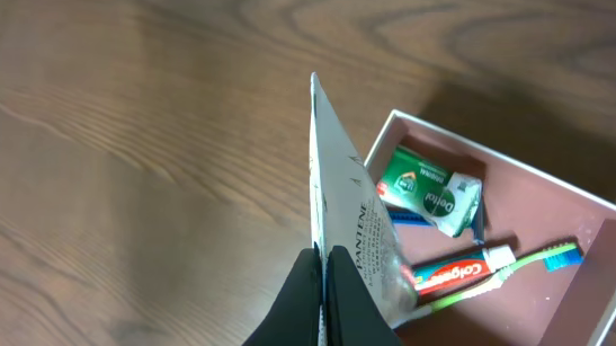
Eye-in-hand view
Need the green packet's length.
88 mm

